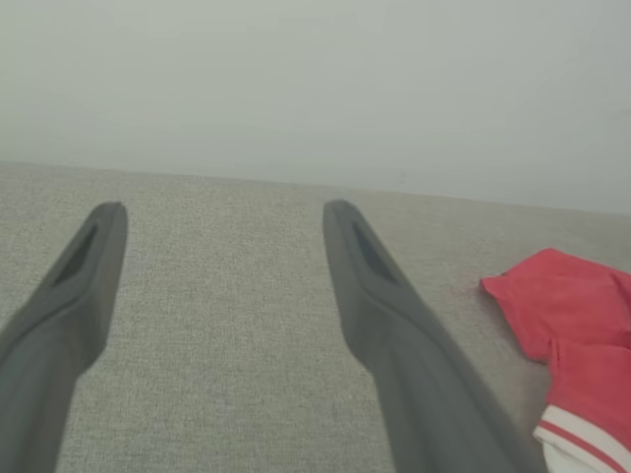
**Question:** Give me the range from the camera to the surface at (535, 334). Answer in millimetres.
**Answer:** It's roughly 313 millimetres from the lens.

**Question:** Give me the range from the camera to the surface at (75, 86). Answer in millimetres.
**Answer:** It's roughly 519 millimetres from the lens.

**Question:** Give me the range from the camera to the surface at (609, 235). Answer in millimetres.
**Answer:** It's roughly 497 millimetres from the lens.

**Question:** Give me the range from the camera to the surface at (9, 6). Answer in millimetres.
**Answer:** It's roughly 459 millimetres from the lens.

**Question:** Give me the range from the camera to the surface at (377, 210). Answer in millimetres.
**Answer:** It's roughly 446 millimetres from the lens.

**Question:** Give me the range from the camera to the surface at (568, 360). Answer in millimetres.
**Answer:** It's roughly 294 millimetres from the lens.

